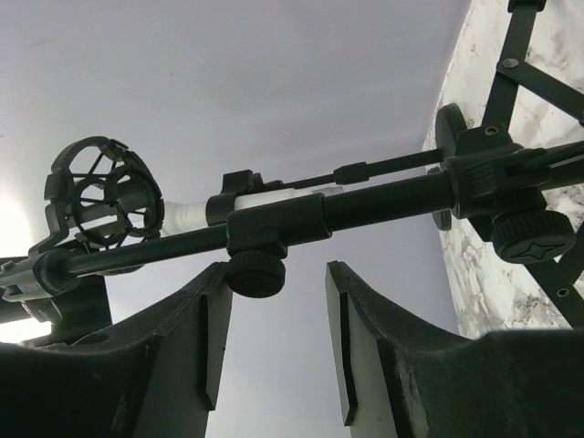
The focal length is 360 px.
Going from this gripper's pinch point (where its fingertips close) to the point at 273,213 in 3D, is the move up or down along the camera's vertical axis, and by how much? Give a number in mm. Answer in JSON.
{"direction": "up", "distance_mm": 22}

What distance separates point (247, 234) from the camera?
14.5cm

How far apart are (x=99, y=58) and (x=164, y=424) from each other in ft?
1.03

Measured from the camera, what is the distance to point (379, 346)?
0.06 meters

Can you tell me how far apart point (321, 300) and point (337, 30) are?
0.65 metres

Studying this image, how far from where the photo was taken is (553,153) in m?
0.11

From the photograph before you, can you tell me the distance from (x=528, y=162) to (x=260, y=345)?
2.852 ft

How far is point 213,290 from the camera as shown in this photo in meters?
0.12

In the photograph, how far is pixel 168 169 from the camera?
0.63 meters

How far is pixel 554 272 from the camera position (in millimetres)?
140

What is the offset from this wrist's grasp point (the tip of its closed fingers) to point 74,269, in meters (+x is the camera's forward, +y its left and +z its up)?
(0.033, 0.107, -0.005)

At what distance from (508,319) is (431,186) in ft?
0.97

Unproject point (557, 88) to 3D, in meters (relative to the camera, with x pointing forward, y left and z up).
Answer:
(0.136, -0.101, 0.051)

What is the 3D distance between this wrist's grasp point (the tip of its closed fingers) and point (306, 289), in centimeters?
73.9

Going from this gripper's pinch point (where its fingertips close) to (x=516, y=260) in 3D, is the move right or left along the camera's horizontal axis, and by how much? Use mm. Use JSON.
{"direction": "right", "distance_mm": 82}

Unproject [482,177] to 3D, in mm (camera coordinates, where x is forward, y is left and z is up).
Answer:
(118, -62, 14)

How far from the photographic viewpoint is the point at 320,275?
864 millimetres

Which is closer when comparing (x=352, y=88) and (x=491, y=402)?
(x=491, y=402)

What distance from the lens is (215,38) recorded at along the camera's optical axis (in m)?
0.30

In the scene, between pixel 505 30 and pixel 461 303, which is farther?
pixel 461 303

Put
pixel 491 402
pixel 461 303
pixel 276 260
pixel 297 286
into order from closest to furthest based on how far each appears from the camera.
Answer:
pixel 491 402 < pixel 276 260 < pixel 461 303 < pixel 297 286

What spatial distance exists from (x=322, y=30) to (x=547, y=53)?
185 millimetres

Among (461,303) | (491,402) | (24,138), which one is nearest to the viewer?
(491,402)

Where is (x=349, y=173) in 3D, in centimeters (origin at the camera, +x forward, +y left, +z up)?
(44.3, -6.8, 5.8)

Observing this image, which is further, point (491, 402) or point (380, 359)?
point (380, 359)

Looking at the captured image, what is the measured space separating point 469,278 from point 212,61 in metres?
0.44

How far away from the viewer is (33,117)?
372 millimetres
